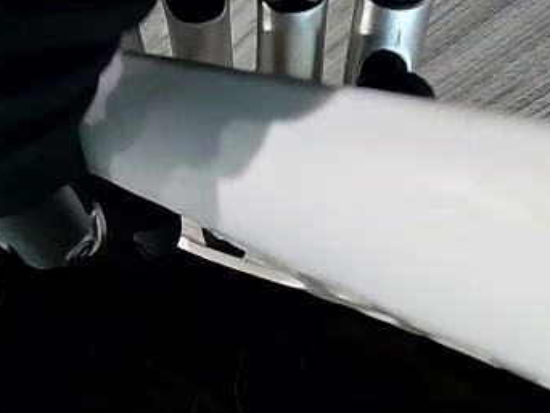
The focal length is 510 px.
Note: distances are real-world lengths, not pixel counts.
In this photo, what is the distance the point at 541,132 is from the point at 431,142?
0.039 feet

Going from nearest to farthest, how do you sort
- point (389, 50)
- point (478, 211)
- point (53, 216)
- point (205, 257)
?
1. point (478, 211)
2. point (53, 216)
3. point (389, 50)
4. point (205, 257)

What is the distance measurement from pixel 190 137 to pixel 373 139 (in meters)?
0.029

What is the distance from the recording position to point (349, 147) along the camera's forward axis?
0.236 ft

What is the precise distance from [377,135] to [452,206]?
0.014 m

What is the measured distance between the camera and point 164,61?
3.49 inches

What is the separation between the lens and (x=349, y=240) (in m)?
0.074

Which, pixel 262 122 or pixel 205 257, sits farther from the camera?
pixel 205 257

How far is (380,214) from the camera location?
71 millimetres

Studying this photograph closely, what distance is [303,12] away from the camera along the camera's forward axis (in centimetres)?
11.6

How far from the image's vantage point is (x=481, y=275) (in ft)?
0.216

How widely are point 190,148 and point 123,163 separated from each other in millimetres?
16

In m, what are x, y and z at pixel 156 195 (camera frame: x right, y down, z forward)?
(-0.021, -0.002, 0.090)

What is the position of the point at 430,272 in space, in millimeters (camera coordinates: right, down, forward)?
(20, 9, 69)

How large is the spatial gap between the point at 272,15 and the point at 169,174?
54 millimetres

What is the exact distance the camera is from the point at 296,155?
7.4 centimetres

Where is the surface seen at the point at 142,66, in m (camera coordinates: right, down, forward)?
(-0.023, -0.025, 0.089)

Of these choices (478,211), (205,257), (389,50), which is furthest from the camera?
(205,257)

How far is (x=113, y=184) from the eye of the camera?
98mm

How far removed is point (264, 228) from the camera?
0.081 m

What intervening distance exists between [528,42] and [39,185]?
0.728 meters

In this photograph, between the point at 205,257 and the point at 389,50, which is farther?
the point at 205,257
